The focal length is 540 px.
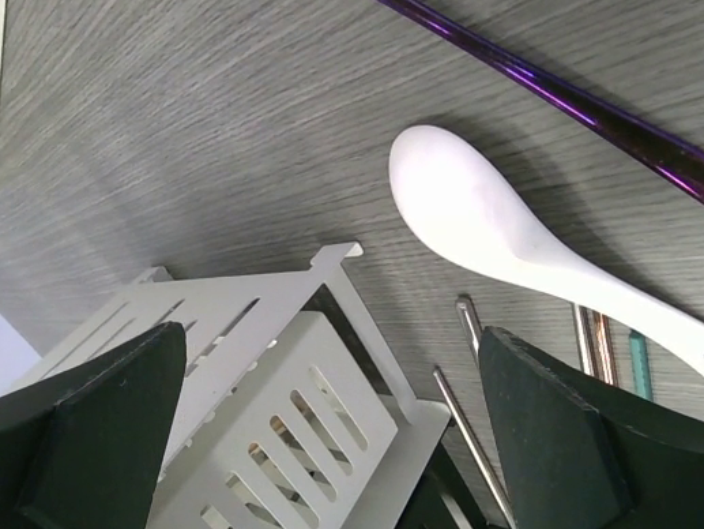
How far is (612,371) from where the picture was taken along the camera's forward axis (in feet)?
0.63

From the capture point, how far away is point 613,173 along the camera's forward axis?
148mm

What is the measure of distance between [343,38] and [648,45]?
0.279ft

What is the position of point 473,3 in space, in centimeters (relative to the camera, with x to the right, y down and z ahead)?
(3.2, -6.8, 13.9)

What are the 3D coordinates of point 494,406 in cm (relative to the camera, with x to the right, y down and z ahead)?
(3.7, 3.6, 13.7)

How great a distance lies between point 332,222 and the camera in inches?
8.83

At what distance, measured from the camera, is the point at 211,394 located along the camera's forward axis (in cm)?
17.5

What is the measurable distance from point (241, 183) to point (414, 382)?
0.13 meters

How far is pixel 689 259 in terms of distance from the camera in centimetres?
15.2

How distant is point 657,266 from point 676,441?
0.340 feet

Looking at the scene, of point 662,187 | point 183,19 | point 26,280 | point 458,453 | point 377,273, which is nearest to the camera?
point 662,187

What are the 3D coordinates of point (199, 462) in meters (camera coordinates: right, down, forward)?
(-0.051, 0.066, 0.176)

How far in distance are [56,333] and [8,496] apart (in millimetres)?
612

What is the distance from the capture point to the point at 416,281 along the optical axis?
0.720ft

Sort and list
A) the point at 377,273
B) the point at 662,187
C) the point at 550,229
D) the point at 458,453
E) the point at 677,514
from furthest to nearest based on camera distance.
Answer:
1. the point at 458,453
2. the point at 377,273
3. the point at 550,229
4. the point at 662,187
5. the point at 677,514

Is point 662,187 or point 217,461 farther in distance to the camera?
point 217,461

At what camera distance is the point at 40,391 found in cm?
9.1

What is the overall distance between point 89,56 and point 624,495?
0.26 meters

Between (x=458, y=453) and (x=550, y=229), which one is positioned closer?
(x=550, y=229)

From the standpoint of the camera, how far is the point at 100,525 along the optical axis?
3.78 inches

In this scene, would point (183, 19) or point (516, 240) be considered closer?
point (516, 240)

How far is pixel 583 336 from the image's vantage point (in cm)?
18.7

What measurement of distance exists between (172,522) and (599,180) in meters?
0.17
